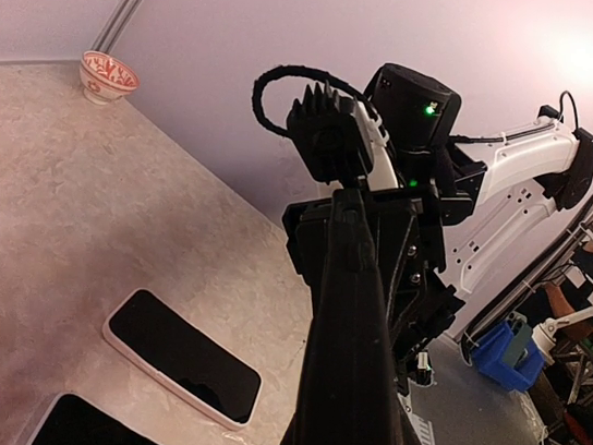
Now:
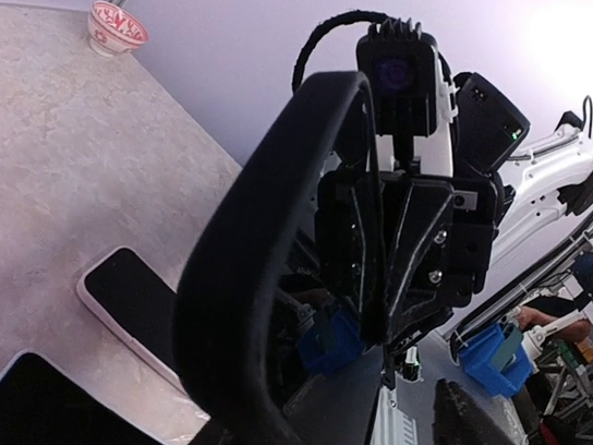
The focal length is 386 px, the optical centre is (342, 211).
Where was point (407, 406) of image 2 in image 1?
[422, 409]
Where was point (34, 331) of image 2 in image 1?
[68, 374]
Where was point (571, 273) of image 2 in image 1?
[573, 264]
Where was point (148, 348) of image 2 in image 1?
[173, 379]
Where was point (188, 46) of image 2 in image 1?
[178, 85]
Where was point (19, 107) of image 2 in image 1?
[26, 166]
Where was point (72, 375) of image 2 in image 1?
[107, 410]
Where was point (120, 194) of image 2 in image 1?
[131, 239]
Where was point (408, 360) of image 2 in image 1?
[420, 366]
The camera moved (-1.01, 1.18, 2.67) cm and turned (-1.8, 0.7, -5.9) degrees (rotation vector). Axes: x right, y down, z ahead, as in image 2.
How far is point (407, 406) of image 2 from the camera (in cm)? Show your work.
Match in image 1: (422, 409)
Lens distortion: too large to triangulate
Depth ≈ 48.5 cm
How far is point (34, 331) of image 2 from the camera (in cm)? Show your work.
Match in image 1: (68, 374)
Lens distortion: too large to triangulate
Depth ≈ 18.9 cm
